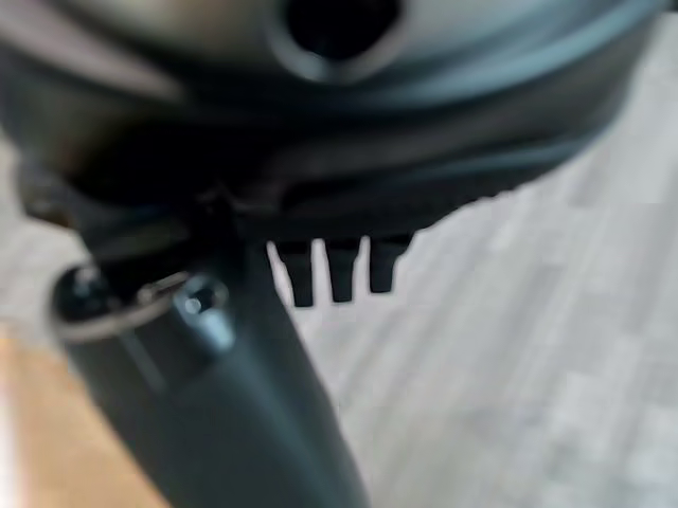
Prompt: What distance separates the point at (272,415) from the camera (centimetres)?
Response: 7.3 cm

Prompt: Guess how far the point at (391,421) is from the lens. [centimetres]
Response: 59.1 cm

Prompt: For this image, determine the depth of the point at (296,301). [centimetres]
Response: 12.1 cm

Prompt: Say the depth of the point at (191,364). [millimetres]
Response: 60 mm

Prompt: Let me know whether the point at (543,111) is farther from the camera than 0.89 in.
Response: yes

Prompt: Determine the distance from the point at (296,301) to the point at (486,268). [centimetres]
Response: 67.4 cm

